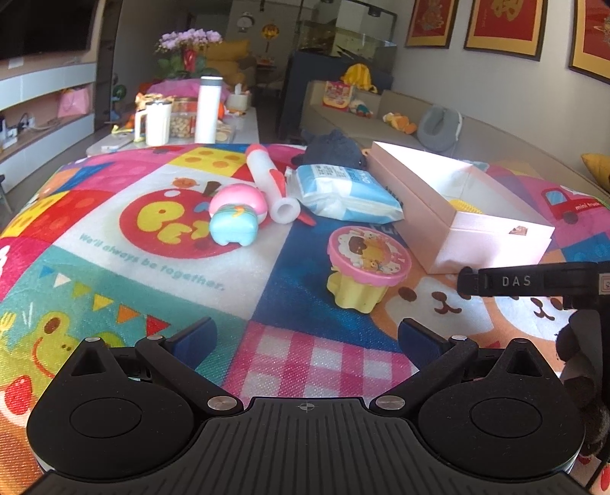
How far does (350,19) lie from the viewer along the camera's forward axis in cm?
285.7

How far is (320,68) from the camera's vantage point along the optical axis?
2.148 meters

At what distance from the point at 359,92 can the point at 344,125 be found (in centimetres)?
86.5

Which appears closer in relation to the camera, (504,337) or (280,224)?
(504,337)

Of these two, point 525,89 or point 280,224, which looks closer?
point 280,224

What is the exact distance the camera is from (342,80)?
2177 millimetres

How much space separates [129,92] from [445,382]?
12.836ft

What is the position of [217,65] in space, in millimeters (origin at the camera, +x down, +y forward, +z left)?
(-1760, 2185, 839)

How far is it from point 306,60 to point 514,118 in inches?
69.22

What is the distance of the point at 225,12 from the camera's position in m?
4.046

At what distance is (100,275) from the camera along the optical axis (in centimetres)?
16.6

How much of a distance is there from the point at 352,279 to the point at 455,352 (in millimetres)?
87

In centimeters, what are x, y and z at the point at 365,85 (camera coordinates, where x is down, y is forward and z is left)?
(-146.5, 217.0, -51.7)

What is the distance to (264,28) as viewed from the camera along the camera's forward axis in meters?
4.314

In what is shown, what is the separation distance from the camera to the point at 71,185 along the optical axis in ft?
0.952

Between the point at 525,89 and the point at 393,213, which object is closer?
the point at 393,213

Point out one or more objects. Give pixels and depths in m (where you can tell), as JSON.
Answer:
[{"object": "dark plush", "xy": [335, 150], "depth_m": 0.327}, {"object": "pink-lidded yellow cup", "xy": [362, 274], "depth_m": 0.159}, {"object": "sofa", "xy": [419, 122]}, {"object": "blue-white tissue pack", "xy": [347, 190], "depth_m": 0.271}]

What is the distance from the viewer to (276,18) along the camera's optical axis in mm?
4188
